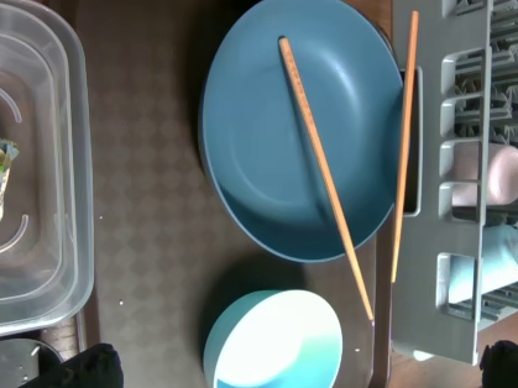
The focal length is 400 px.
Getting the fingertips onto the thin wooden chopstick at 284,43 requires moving 12 mm left, 59 mm up and 276 mm forward.
